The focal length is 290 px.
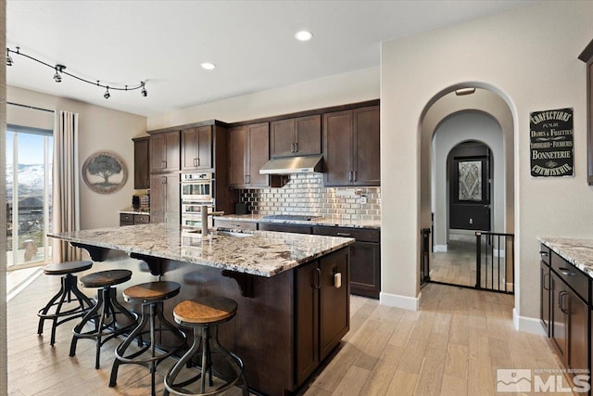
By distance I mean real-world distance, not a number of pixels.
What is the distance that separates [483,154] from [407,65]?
21.0 ft

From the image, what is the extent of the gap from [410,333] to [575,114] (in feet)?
7.85

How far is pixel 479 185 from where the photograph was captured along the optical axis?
324 inches

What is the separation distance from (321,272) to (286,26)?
2573mm

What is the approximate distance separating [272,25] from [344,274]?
262 cm

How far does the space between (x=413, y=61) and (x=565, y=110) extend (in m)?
1.46

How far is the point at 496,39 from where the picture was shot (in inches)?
110

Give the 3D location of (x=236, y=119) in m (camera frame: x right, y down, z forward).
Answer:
(-1.14, -1.50, 5.46)

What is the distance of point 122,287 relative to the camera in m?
2.62

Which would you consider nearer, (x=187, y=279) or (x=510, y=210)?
(x=187, y=279)

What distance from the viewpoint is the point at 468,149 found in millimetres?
8438

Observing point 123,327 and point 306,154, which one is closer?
point 123,327

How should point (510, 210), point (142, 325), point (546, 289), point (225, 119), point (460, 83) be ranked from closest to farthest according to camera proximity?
point (142, 325), point (546, 289), point (460, 83), point (510, 210), point (225, 119)

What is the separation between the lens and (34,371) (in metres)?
2.08

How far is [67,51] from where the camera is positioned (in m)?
3.57

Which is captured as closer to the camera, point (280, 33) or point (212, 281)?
point (212, 281)

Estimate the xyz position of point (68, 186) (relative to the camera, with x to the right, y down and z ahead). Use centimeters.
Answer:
(-411, -20, 518)

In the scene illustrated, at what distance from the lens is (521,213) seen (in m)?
2.69

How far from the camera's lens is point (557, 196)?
8.37 ft

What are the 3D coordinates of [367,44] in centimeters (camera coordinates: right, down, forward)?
(85, -184, 343)

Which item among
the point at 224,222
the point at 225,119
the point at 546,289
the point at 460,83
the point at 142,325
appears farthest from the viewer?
the point at 225,119

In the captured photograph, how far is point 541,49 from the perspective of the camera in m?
2.61

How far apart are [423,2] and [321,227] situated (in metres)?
2.59
